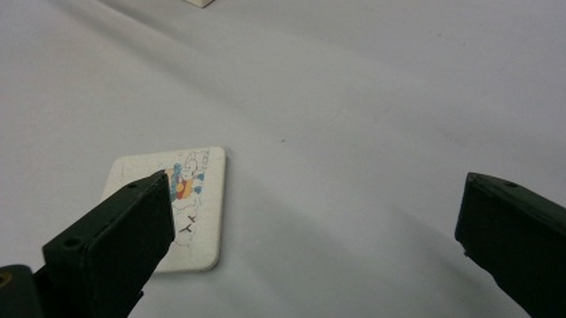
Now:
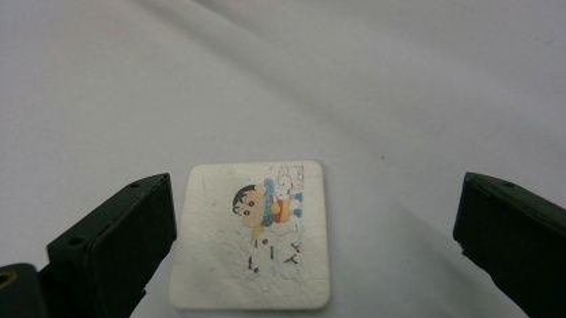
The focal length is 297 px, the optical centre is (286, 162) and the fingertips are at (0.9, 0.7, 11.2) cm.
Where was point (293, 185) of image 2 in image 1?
[197, 167]
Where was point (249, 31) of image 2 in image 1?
[183, 44]
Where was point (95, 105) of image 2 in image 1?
[42, 114]
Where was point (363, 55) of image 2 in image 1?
[278, 55]
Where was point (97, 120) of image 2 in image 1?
[42, 127]
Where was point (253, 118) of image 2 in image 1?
[175, 116]
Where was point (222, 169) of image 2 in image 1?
[140, 158]
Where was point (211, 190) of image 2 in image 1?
[128, 177]
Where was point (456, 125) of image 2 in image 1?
[351, 109]
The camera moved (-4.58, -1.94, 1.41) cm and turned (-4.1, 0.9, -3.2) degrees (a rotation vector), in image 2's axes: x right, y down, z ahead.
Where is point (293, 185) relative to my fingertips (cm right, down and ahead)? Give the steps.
Match in image 1: (197, 167)
Lens distortion: small
With the camera's turn undone = (197, 167) rotated by (4.1, -0.9, 3.2) degrees = (192, 141)
Parallax in x = 192 − 293 = -101 px
Pixels from centre = 192 − 286 = -94 px
Depth = (focal length × move right − pixels from centre × move ahead) ÷ parallax = (297 × (-4.58) − (-94) × 1.41) ÷ (-101) = (-1360.26 − (-132.54)) ÷ (-101) = -1227.72 ÷ (-101) = 12.2 cm
Right of the camera = (x − centre x) × depth ÷ focal length = (293 − 286) × 12.2 ÷ 297 = 0.3 cm
Down from the camera = (y − centre y) × depth ÷ focal length = (185 − 162) × 12.2 ÷ 297 = 0.9 cm
Offset = (right, down, depth) − fingertips = (0.3, 0.9, 12.2) − (0.9, 0.7, 11.2) = (-0.6, 0.2, 1.0) cm
Would the fingertips close on that exact spot? maybe
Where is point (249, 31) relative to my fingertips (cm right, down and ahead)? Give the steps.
Match in image 1: (183, 44)
Lens distortion: small
With the camera's turn undone = (183, 44) rotated by (4.1, -0.9, 3.2) degrees = (182, 12)
Parallax in x = 182 − 249 = -67 px
Pixels from centre = 182 − 286 = -104 px
Depth = (focal length × move right − pixels from centre × move ahead) ÷ parallax = (297 × (-4.58) − (-104) × 1.41) ÷ (-67) = (-1360.26 − (-146.64)) ÷ (-67) = -1213.62 ÷ (-67) = 18.1 cm
Right of the camera = (x − centre x) × depth ÷ focal length = (249 − 286) × 18.1 ÷ 297 = -2.3 cm
Down from the camera = (y − centre y) × depth ÷ focal length = (31 − 162) × 18.1 ÷ 297 = -8.0 cm
Offset = (right, down, depth) − fingertips = (-2.3, -8.0, 18.1) − (0.9, 0.7, 11.2) = (-3.2, -8.7, 6.9) cm
Would the fingertips close on that exact spot? no
